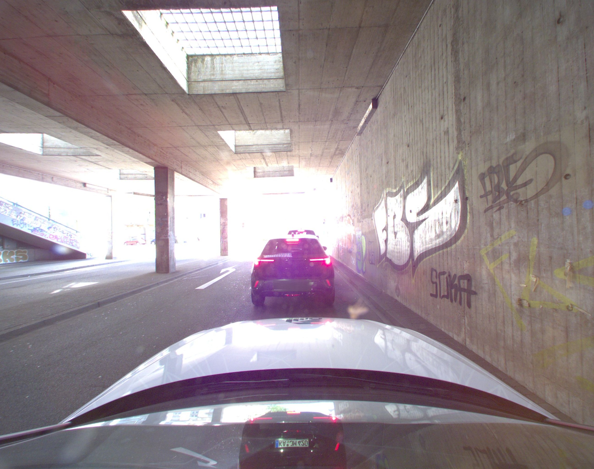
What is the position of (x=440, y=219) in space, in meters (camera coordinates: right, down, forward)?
(2.03, -0.19, 3.24)

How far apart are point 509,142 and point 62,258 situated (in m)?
23.1

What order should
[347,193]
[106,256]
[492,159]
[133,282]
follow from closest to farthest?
[492,159]
[133,282]
[347,193]
[106,256]

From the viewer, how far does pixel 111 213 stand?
15.7 meters

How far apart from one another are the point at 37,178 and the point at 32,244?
5278 mm

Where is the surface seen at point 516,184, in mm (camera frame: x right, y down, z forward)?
(2025, -449, 2085)

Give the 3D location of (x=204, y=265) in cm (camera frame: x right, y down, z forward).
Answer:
(-462, 154, 1064)

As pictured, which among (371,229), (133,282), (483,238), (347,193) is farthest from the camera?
(347,193)

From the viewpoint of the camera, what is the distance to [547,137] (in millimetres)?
1839

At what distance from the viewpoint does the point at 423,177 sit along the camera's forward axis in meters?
3.63

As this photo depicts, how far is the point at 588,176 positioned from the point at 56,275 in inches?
594

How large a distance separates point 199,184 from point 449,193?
439 inches

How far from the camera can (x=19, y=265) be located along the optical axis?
1223cm

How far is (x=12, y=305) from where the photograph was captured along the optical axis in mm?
4983

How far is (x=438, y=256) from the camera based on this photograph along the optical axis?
130 inches

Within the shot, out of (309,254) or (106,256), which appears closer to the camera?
(309,254)

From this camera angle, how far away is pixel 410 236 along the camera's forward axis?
163 inches

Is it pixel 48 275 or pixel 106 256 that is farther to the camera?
pixel 106 256

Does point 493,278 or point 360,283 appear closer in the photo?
point 493,278

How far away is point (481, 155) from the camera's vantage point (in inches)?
97.9

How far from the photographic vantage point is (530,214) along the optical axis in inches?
78.0

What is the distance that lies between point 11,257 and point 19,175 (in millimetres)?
5947

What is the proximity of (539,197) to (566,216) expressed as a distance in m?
0.26
